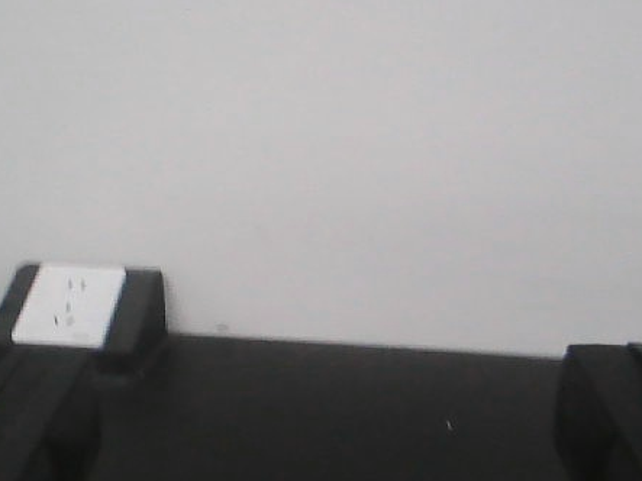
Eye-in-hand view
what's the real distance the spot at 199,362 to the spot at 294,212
0.172m
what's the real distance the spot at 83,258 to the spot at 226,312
0.157m
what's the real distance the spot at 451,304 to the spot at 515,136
0.178m
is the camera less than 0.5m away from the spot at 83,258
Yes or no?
no
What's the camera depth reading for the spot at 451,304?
0.717m
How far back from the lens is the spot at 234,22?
0.657m
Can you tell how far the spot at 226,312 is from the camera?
0.747m
